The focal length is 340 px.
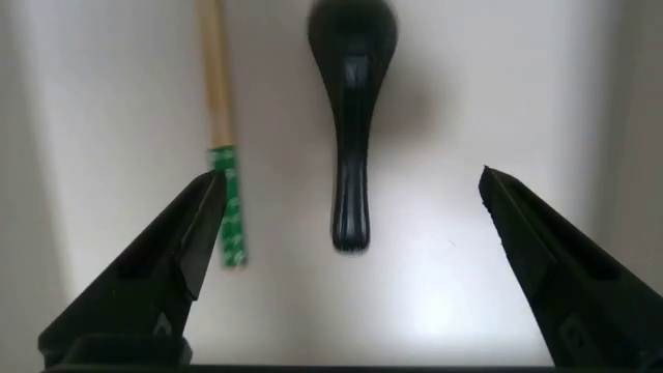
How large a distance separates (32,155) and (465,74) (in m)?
0.258

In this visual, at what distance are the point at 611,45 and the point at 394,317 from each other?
195 mm

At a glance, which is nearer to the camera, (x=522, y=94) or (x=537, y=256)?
(x=537, y=256)

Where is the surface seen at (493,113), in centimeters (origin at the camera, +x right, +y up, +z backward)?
(9.5, 4.2, -19.5)

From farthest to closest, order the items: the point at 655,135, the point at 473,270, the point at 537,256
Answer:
the point at 473,270 → the point at 655,135 → the point at 537,256

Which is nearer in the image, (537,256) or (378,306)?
(537,256)

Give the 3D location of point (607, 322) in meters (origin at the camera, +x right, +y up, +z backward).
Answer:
(0.056, -0.028, -0.067)

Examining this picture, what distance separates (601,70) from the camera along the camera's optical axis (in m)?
0.181

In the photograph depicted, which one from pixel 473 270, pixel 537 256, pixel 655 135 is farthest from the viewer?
pixel 473 270

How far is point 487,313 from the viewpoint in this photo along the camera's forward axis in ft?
0.708

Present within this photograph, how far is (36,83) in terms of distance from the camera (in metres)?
0.196

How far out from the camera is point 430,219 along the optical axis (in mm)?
207

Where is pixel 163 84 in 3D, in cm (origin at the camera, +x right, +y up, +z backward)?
(-9.8, 6.0, -19.8)

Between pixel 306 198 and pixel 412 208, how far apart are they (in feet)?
0.215

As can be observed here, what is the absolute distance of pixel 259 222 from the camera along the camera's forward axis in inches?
8.28

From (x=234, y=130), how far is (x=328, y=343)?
0.491ft

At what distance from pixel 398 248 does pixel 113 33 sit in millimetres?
209

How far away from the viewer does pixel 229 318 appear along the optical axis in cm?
22.1

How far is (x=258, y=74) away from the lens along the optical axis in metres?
0.195

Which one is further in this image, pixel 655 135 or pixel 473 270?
pixel 473 270

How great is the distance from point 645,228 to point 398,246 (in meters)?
0.121

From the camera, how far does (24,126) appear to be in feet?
0.641

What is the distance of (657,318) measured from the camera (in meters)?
0.066
